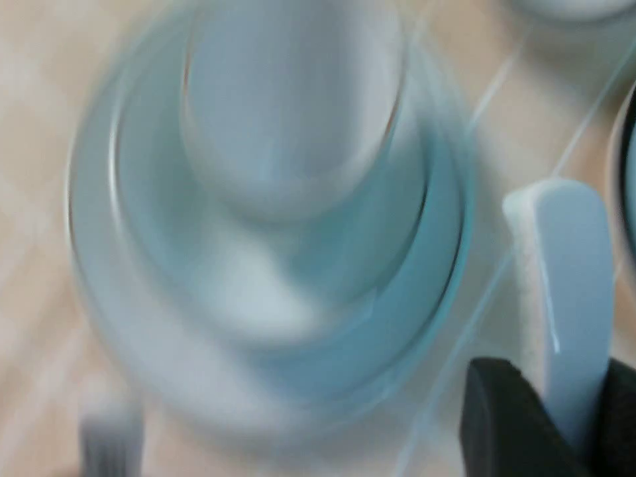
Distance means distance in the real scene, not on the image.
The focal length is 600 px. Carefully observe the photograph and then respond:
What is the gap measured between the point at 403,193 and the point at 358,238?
2.8 cm

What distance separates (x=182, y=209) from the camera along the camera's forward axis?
0.250m

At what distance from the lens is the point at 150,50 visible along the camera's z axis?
258mm

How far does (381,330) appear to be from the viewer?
254 millimetres

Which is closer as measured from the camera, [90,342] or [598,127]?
[90,342]

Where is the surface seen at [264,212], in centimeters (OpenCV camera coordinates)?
(-2.3, -1.1, 25.3)

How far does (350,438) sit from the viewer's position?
245mm

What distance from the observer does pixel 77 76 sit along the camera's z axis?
0.850 ft

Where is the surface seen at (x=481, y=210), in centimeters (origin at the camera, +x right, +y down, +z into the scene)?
(7.2, -1.2, 26.6)

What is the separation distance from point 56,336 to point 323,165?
5.14 inches

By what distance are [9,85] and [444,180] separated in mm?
190

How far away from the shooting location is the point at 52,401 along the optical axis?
9.51 inches

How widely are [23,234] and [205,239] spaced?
7.6 cm

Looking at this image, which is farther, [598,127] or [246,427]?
[598,127]

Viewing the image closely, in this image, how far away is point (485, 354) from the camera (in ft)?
0.837

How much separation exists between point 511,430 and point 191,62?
21.8 cm

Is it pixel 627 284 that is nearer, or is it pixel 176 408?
pixel 176 408

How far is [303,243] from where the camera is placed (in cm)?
25.0

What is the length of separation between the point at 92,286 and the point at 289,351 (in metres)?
0.086

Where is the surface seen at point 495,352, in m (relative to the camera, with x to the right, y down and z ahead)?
(0.076, 0.049, 0.256)

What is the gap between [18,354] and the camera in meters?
0.244
